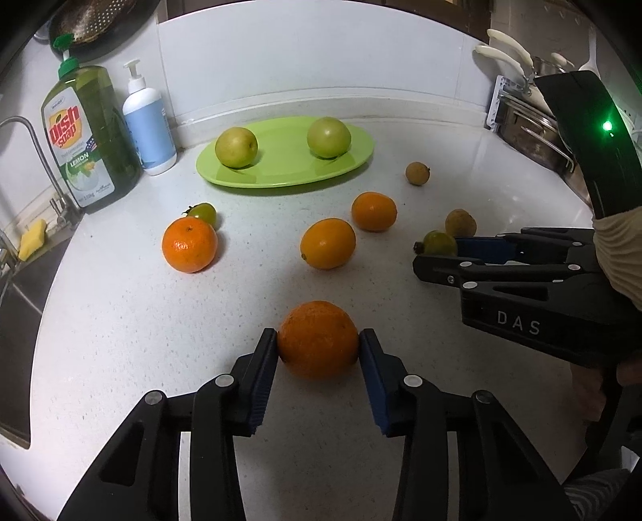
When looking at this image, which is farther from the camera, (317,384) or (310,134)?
(310,134)

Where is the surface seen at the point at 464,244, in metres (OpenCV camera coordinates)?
(0.108, -0.020, 0.158)

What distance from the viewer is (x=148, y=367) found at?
0.410 ft

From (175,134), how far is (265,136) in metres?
0.165

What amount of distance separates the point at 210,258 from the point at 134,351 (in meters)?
0.090

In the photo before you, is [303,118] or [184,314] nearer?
[184,314]

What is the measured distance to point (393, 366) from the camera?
85mm

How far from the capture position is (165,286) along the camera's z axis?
0.542 feet

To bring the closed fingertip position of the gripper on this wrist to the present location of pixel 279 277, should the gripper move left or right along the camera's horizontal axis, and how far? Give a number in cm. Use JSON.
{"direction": "left", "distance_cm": 2.6}

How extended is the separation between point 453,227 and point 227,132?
251mm

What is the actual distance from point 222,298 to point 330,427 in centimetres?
10.7

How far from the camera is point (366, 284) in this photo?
0.539 ft

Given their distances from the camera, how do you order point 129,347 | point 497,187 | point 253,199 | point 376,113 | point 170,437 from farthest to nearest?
point 376,113 → point 497,187 → point 253,199 → point 129,347 → point 170,437

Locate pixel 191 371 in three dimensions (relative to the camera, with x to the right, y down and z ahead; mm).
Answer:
(-76, 60, 126)

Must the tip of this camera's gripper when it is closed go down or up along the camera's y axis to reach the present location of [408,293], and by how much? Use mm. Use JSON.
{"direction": "up", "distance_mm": 20}

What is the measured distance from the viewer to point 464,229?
175 mm

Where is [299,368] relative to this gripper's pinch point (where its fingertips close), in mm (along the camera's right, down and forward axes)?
(-8, 7, -29)

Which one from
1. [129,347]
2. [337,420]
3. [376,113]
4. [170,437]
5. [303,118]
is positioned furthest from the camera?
[376,113]

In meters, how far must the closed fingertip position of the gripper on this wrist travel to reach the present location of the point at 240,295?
0.063

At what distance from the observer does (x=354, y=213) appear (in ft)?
0.607

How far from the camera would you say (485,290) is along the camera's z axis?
0.084 meters

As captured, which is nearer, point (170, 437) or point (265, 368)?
point (170, 437)

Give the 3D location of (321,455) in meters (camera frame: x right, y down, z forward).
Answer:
(0.002, 0.092, 0.099)

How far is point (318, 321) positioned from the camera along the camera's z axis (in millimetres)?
105

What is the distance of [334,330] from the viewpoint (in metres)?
0.103

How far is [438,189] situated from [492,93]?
1.743 ft

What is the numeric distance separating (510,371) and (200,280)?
0.753 ft
